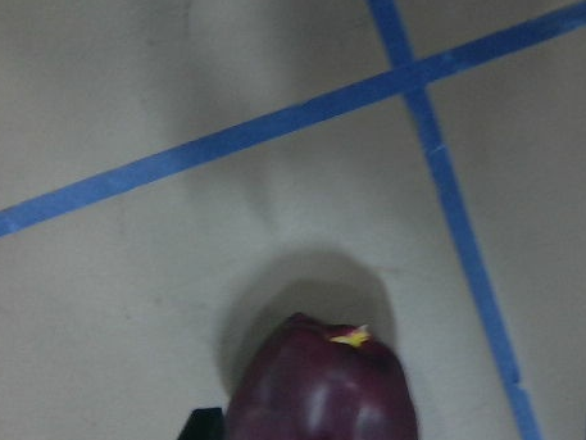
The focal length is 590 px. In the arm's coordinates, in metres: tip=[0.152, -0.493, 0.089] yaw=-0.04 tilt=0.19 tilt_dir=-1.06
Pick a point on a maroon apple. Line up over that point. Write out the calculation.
Maroon apple: at (323, 421)
Where the gripper would land: (362, 276)
Offset right in the image ~ -0.020 m
Offset up in the image ~ -0.036 m
Image right, in the arm's axes = (cos(yaw), sin(yaw)) = (cos(-0.04), sin(-0.04)) = (0.999, -0.040)
Image up, in the arm's axes = (-sin(yaw), cos(yaw)) = (0.040, 0.999)
Move = offset right * image right + offset up * image up = -0.020 * (0.999, -0.040) + (-0.036) * (0.040, 0.999) = (-0.021, -0.035) m
Target = tip + move = (0.152, -0.493) + (-0.021, -0.035) = (0.131, -0.528) m
Distance to move = sqrt((-0.021)**2 + (-0.035)**2) = 0.041 m
Already lined up (within 0.02 m)? 0.041 >= 0.02, so no
